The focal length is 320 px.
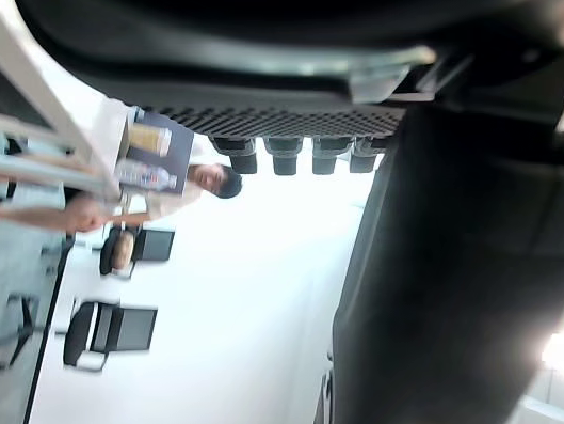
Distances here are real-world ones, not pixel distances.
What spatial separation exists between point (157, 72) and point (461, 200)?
0.052 meters

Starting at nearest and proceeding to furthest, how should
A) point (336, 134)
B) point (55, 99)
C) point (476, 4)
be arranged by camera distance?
point (476, 4) → point (336, 134) → point (55, 99)

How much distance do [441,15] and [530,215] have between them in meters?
0.031

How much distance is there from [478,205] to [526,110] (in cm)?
1.5

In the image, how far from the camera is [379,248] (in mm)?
59

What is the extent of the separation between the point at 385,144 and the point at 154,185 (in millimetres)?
1147

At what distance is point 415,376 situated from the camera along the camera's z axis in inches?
2.26

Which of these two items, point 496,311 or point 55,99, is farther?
point 55,99

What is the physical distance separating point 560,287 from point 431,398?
30 mm

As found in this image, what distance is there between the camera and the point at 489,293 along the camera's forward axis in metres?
0.052

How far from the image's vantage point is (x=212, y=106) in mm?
64

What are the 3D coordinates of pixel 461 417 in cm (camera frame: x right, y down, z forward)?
(3.5, 4.0, 5.8)

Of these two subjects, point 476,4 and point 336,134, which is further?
point 336,134

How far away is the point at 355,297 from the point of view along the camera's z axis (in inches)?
2.56

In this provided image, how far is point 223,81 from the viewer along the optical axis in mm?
52

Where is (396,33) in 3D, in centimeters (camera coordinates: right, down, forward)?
(1.5, -2.4, 4.4)

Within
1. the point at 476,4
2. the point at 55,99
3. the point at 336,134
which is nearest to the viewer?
the point at 476,4

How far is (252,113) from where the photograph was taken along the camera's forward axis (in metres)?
0.067

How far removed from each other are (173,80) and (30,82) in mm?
422

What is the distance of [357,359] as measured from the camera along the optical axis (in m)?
0.063

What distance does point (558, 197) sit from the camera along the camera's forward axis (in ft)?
0.151

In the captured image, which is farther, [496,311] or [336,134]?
[336,134]

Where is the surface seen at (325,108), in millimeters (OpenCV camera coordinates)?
(8, -19, 60)
